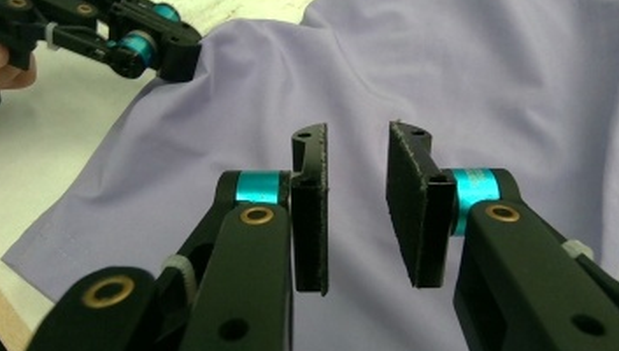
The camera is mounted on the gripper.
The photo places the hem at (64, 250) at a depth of 0.180 m.
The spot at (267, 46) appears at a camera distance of 0.224 m.
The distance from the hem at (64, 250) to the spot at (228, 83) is 0.116 m.
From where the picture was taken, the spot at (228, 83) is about 0.217 m away.
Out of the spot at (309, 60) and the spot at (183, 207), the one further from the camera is the spot at (309, 60).
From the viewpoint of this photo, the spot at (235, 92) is 0.215 m away.
